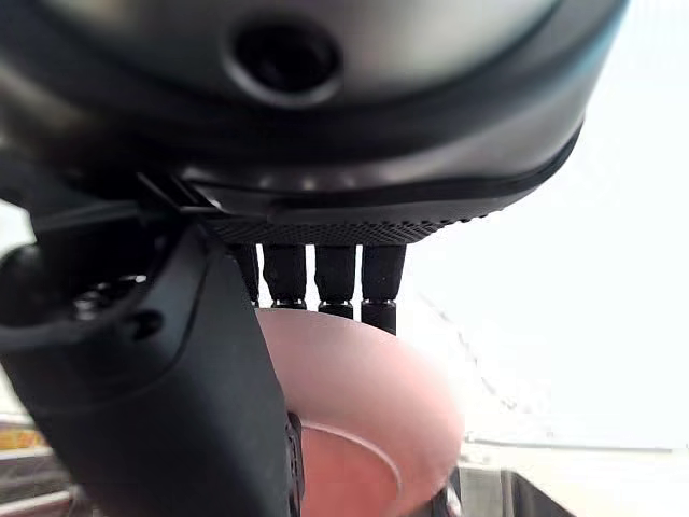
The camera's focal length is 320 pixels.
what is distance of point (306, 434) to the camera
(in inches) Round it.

5 in

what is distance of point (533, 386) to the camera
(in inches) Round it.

16 in

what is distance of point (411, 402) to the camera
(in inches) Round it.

5 in

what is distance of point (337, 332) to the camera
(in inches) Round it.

5 in

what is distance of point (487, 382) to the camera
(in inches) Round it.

17 in

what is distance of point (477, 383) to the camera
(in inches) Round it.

17 in

